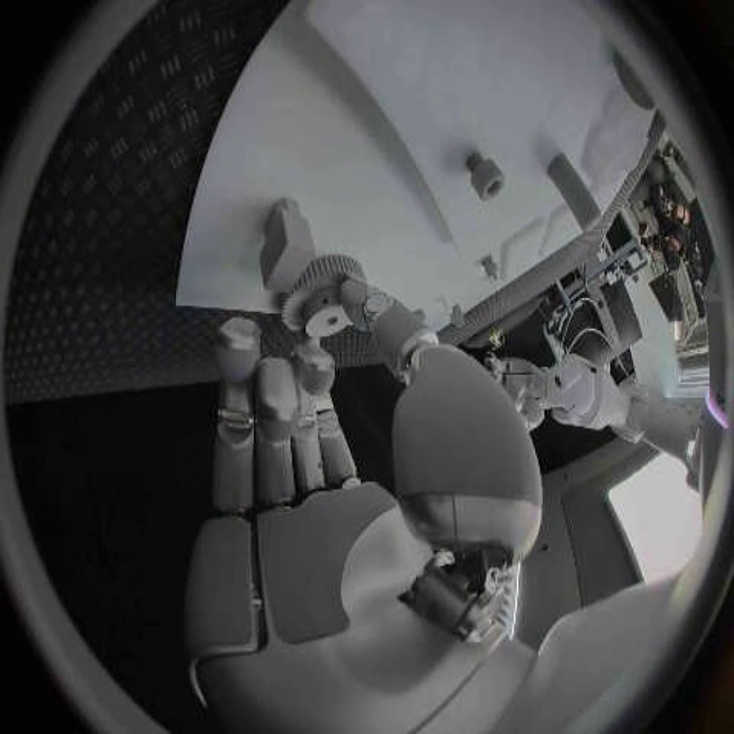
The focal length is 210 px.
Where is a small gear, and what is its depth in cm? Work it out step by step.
Location: (328, 271)
Edges: (282, 316), (350, 258)
Size in pixels = √((350 − 282)² + (316 − 258)²) = 89 px
Physical size ≈ 5.2 cm
Distance = focal length × physical size ÷ size in pixels = 210 × 5.2 ÷ 89 = 12.3 cm
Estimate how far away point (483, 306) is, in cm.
37.7
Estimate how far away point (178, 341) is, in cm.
11.1
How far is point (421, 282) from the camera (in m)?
0.18
